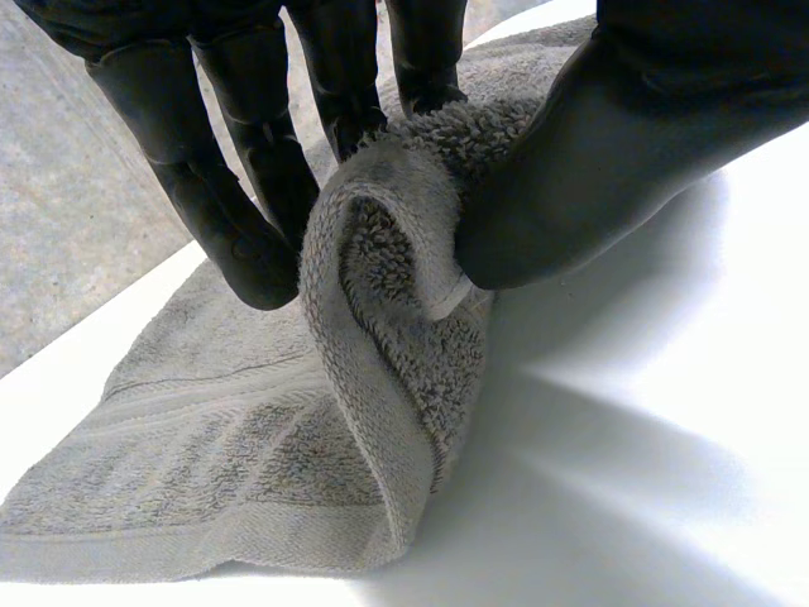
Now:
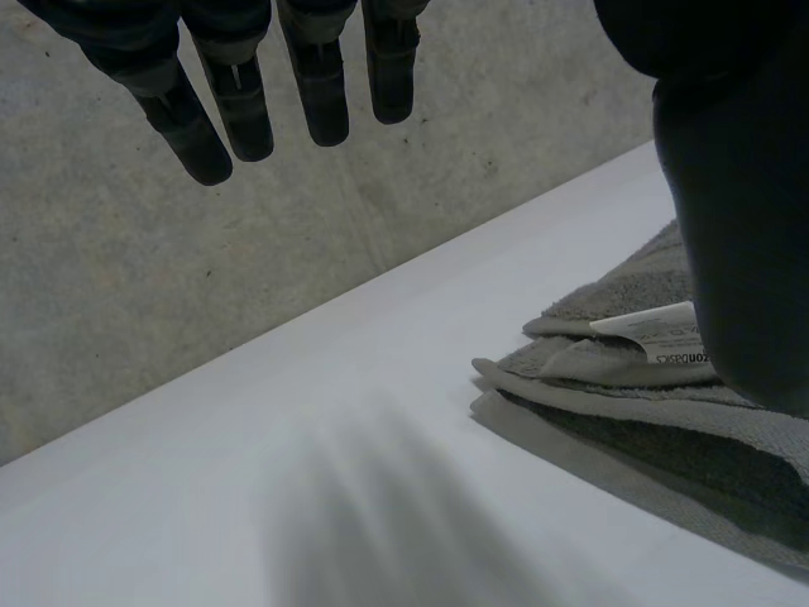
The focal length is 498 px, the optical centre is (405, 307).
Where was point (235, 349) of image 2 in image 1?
[35, 356]
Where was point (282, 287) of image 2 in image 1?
[76, 276]
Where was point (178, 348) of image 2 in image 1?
out of view
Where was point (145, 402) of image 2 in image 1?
out of view
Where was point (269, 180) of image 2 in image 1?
[20, 156]
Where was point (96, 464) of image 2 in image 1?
out of view
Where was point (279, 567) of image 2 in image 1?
out of view
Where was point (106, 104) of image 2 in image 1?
out of view
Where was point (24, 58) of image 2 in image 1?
out of view
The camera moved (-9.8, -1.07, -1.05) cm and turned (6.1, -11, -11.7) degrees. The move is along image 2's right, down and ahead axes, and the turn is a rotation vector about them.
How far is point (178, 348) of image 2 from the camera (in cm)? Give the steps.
In image 1: out of view, so can't triangulate
Depth by eye ~ 61.9 cm
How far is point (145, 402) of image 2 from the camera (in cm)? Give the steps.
In image 1: out of view, so can't triangulate
Depth by eye ~ 57.2 cm
